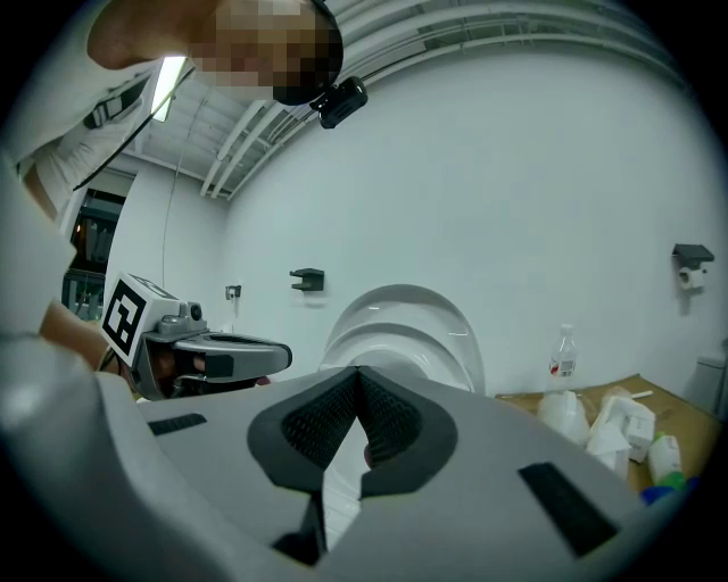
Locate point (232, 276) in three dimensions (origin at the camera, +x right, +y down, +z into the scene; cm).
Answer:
(-135.0, -10.2, 155.1)

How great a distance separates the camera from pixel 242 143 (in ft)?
4.03

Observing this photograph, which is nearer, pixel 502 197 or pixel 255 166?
pixel 502 197

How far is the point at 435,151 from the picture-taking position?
23.20 inches

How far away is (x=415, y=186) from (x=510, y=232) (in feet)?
1.29

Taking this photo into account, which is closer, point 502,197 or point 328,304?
point 502,197

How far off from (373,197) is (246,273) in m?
1.28

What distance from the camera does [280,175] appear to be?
4.211 feet

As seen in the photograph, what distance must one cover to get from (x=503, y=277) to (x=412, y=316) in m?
0.34

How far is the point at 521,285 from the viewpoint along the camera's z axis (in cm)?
40.2

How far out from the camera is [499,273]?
17.39 inches

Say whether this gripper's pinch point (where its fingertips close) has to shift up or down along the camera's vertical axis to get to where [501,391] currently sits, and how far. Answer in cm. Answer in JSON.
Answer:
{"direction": "down", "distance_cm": 26.3}

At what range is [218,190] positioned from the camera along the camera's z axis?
1.82 m

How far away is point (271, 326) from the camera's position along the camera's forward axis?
1.04 metres

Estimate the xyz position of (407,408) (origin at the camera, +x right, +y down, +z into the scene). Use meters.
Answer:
(0.020, 0.054, 0.065)

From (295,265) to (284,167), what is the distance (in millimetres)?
1014

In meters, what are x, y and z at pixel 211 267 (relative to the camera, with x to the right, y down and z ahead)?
(-2.151, -0.269, 1.984)

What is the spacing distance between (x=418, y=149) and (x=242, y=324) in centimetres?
171.2

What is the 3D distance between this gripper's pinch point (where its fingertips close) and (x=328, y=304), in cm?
70.3

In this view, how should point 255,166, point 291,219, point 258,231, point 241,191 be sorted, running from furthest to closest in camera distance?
point 241,191 → point 255,166 → point 258,231 → point 291,219

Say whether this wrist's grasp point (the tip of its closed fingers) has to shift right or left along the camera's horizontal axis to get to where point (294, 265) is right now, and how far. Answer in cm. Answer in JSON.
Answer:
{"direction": "left", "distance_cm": 39.4}

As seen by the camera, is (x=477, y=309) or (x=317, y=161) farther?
(x=317, y=161)

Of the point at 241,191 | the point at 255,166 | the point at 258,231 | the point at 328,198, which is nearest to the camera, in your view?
the point at 328,198

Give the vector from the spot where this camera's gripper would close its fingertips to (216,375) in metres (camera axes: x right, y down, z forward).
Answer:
(-0.115, 0.022, 0.003)

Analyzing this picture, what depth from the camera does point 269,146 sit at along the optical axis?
4.507ft

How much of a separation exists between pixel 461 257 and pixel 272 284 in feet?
3.58

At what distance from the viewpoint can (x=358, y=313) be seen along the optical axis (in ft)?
1.38
